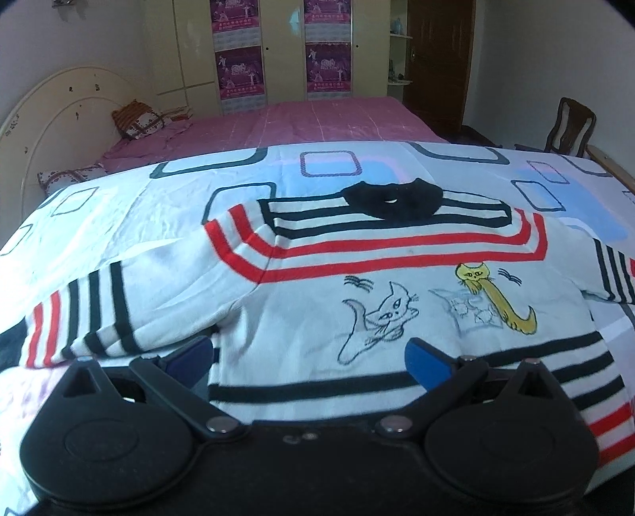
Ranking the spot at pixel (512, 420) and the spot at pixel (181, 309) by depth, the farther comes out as the spot at pixel (181, 309).
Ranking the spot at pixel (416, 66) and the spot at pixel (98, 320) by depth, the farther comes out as the spot at pixel (416, 66).
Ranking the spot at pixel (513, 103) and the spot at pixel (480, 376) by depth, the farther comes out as the spot at pixel (513, 103).
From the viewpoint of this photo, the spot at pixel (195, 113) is 2210 mm away.
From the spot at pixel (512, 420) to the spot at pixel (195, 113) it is 2795 mm.
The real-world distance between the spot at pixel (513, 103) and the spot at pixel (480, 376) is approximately 3263 mm.
